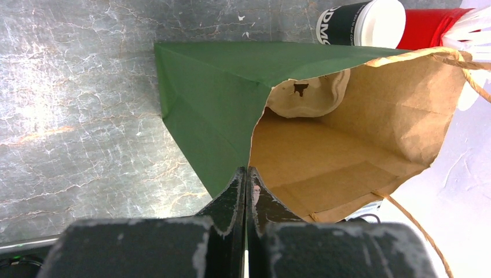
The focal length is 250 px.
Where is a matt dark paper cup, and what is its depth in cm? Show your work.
Location: (367, 23)
Opposite edges: (317, 24), (405, 24)
Span in pixels = 405 - 317 = 88 px
Actual span: about 13.3 cm
Depth = focal length * actual span / span in pixels = 250 * 13.3 / 88 = 37.8 cm
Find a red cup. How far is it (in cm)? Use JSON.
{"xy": [428, 22], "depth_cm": 40.9}
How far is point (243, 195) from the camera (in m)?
0.101
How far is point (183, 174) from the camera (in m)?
0.427
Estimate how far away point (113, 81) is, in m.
0.322
